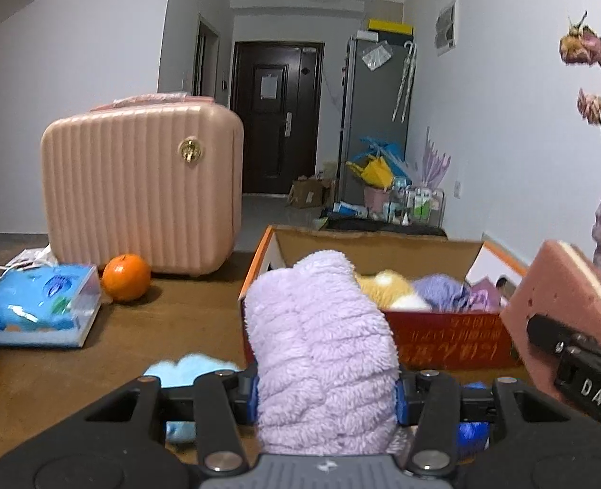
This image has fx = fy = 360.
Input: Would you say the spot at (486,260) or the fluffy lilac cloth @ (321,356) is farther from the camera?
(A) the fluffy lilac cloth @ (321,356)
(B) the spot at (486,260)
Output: (B) the spot at (486,260)
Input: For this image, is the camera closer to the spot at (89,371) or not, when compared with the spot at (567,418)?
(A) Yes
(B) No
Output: (B) No
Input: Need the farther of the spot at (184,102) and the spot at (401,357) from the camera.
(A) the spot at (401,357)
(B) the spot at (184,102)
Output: (B) the spot at (184,102)
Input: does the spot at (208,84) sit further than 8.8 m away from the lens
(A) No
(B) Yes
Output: (A) No
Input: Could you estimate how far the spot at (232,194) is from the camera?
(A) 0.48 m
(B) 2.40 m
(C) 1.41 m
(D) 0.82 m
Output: (A) 0.48 m
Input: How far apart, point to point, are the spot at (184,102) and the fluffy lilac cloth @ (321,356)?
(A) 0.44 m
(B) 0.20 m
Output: (A) 0.44 m
